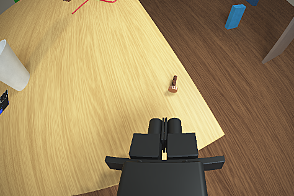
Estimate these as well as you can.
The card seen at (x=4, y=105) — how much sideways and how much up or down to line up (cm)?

left by 38.7, down by 3.3

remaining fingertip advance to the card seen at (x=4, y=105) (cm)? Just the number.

2.7

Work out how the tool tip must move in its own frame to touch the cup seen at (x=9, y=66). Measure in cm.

left by 30.5, up by 5.4, forward by 4.5

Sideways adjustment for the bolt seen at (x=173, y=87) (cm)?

right by 0.9

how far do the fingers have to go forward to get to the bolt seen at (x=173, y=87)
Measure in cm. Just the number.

8.1

